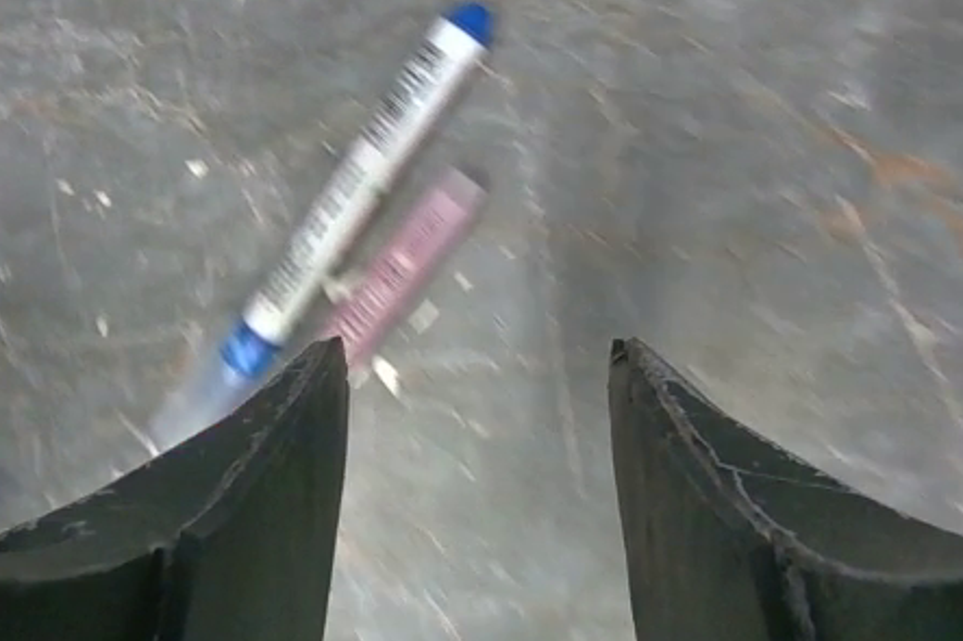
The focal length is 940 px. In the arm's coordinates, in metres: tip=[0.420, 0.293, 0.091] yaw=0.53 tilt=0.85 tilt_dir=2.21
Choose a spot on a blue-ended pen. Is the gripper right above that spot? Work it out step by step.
Blue-ended pen: at (438, 70)
Going straight down, the gripper lands at: (519, 307)
Offset right in the picture ≈ -0.017 m
Offset up in the picture ≈ 0.055 m
Picture right, in the arm's axes = (cos(yaw), sin(yaw)) = (cos(0.53), sin(0.53)) = (0.863, 0.506)
Picture up, in the arm's axes = (-sin(yaw), cos(yaw)) = (-0.506, 0.863)
Move = offset right × picture right + offset up × picture up = -0.017 × (0.863, 0.506) + 0.055 × (-0.506, 0.863) = (-0.043, 0.039) m
New position = tip + move = (0.420, 0.293) + (-0.043, 0.039) = (0.377, 0.332) m
Distance to move = √((-0.043)² + 0.039²) = 0.058 m
Lined up (within 0.02 m)? 0.058 ≥ 0.02, so no
